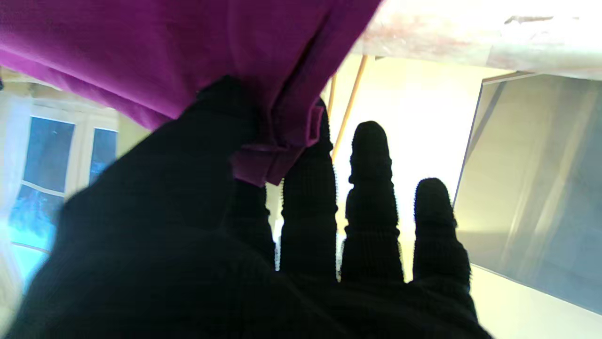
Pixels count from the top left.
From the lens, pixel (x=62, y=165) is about 0.734 meters away.
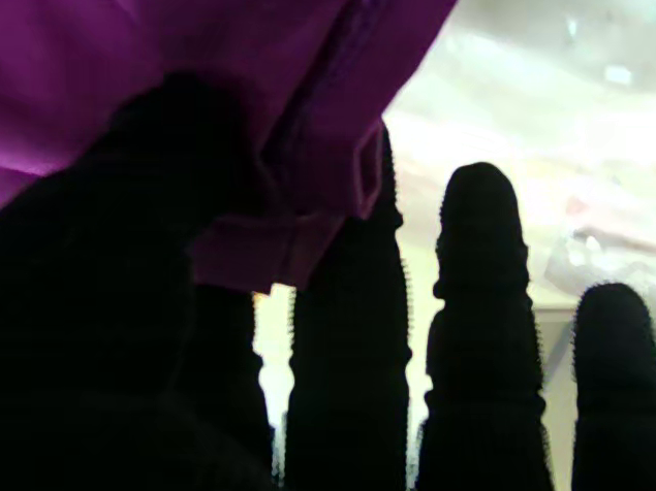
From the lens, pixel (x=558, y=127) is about 0.189 meters away.
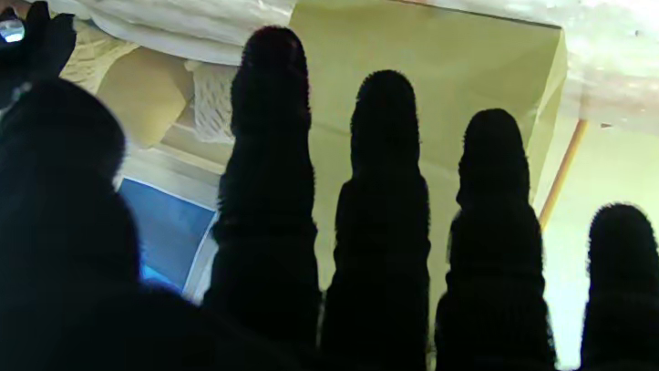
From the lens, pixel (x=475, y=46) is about 0.332 meters away.
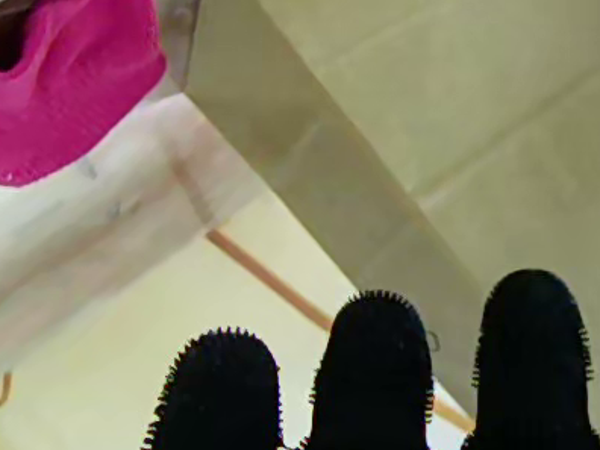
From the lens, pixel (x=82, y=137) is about 0.309 meters away.
